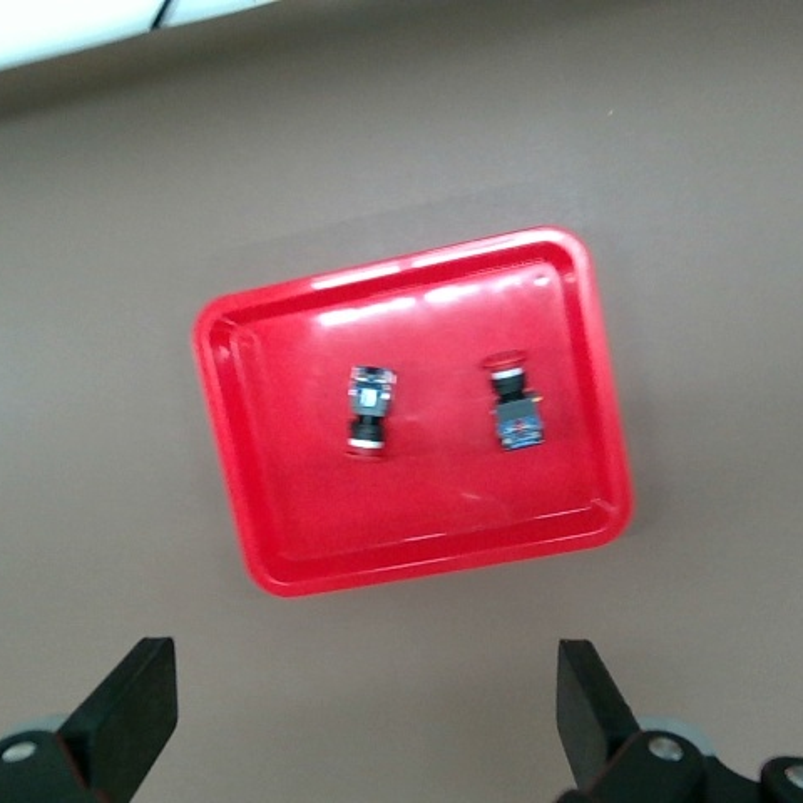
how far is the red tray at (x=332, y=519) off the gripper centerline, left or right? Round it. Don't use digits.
Six centimetres to the left.
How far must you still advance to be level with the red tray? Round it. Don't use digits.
Forty-one centimetres.
